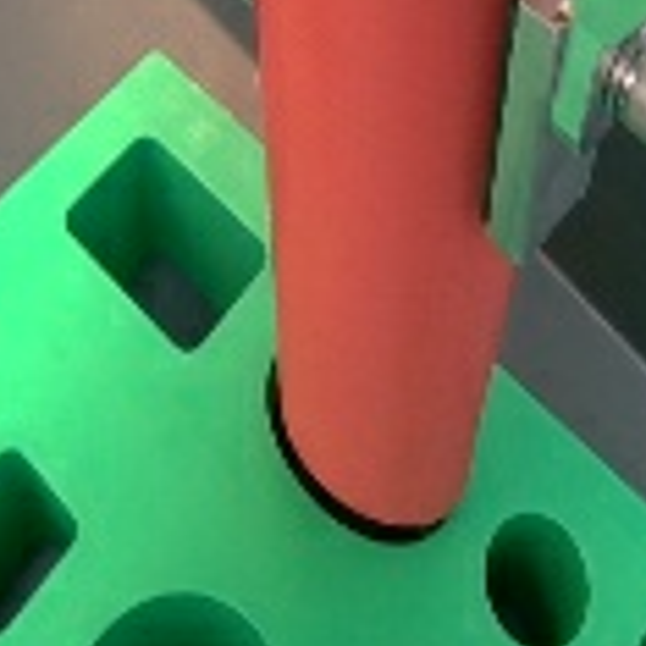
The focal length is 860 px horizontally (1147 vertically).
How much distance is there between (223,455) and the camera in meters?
0.225

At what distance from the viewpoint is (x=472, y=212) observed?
0.149m

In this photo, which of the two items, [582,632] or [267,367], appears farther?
[267,367]

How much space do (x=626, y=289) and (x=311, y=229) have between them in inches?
6.87

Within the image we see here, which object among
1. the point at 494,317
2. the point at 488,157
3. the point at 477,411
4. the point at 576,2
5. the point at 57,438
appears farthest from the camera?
the point at 57,438

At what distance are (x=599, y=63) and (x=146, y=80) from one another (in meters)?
0.188

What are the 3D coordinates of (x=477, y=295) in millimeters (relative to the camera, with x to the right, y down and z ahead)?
(30, -4, 165)

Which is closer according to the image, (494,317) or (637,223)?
(494,317)

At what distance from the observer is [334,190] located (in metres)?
0.148

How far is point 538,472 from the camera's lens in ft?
0.748

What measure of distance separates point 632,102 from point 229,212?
0.159 meters

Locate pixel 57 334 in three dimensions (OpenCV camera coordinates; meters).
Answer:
(-0.071, 0.002, 0.236)

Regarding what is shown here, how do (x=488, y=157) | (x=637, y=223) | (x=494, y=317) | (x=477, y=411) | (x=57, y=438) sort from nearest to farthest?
(x=488, y=157) < (x=494, y=317) < (x=477, y=411) < (x=57, y=438) < (x=637, y=223)

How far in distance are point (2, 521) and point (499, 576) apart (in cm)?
13.8

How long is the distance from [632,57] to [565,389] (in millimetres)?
193

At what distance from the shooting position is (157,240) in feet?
0.975

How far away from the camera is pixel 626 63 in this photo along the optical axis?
111 mm

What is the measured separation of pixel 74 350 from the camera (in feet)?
0.767

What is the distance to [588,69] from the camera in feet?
0.369

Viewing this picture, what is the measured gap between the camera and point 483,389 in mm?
193

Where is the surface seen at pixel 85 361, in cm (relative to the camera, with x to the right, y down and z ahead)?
(-6.3, 0.7, 23.3)

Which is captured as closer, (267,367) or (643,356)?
(267,367)

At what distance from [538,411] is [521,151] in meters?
0.115
